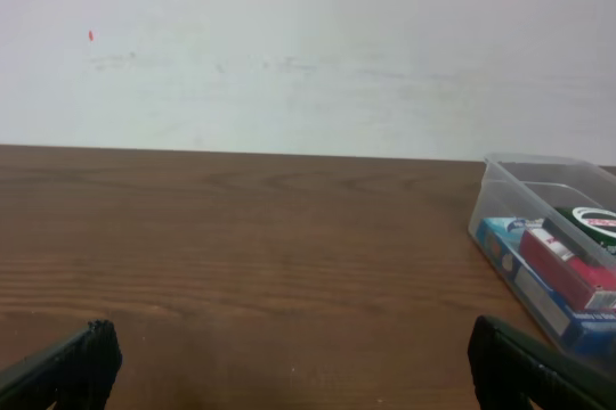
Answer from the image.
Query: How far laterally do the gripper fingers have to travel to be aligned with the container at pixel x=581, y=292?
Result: 9.6 inches to the right.
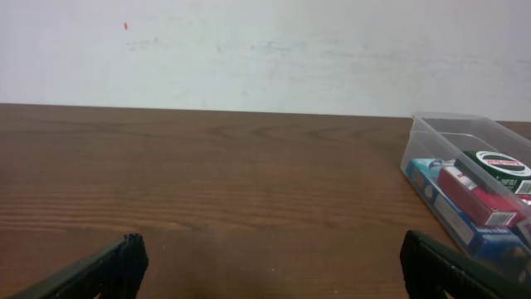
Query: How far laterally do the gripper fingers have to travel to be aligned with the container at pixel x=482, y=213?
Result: 9.5 inches to the right.
